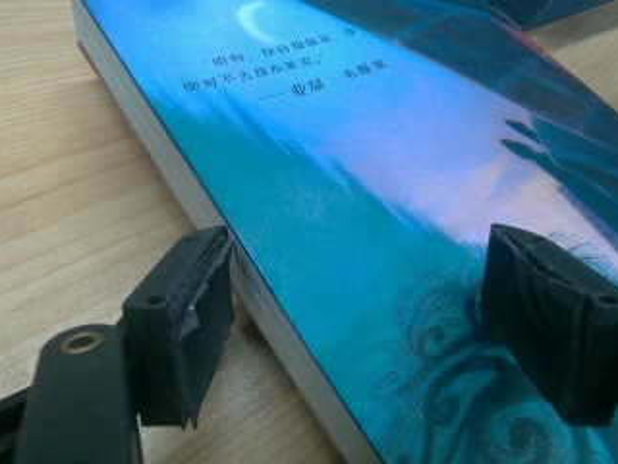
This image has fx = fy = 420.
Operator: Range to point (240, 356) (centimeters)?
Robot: Looks like 11.8 cm.
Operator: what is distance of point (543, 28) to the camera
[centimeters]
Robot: Estimated at 26.4 cm.
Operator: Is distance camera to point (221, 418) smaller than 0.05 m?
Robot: no
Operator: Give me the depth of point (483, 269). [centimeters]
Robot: About 10.0 cm.
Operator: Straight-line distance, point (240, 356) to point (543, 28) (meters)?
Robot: ~0.278 m
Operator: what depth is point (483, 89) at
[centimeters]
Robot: 15.7 cm or so.
